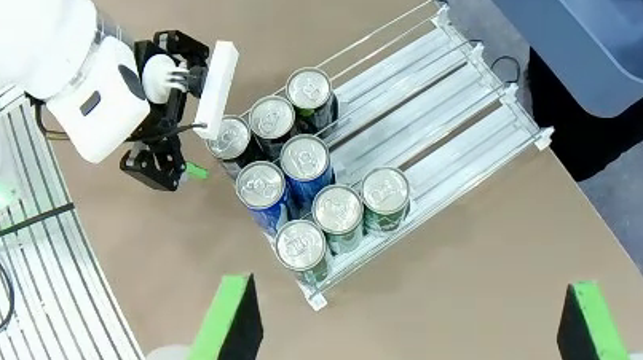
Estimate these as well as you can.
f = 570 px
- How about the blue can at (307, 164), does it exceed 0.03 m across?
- Yes
